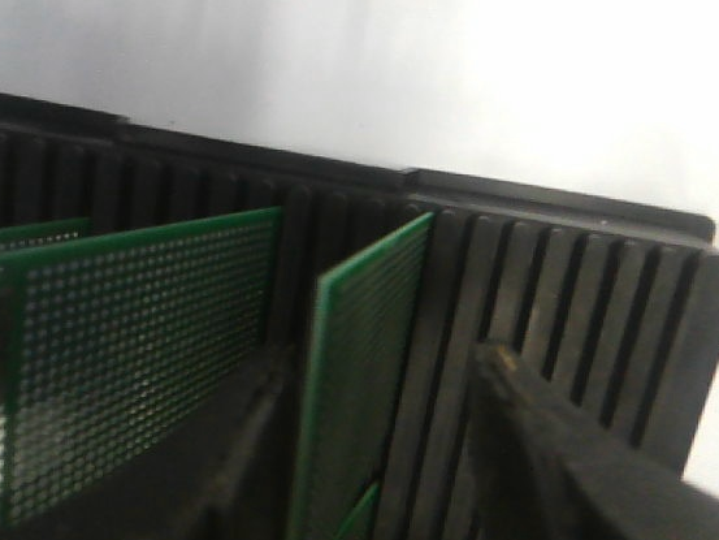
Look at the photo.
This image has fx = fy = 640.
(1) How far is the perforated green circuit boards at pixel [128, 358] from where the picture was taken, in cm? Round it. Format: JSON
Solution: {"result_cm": 13}
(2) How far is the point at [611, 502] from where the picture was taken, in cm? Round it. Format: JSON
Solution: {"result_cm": 7}
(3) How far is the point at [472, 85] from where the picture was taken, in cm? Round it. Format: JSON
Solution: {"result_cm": 19}
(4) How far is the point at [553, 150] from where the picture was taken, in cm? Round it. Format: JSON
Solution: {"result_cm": 19}
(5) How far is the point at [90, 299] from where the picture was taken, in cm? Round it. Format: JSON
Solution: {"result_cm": 11}
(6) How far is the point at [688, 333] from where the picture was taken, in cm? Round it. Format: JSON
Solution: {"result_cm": 16}
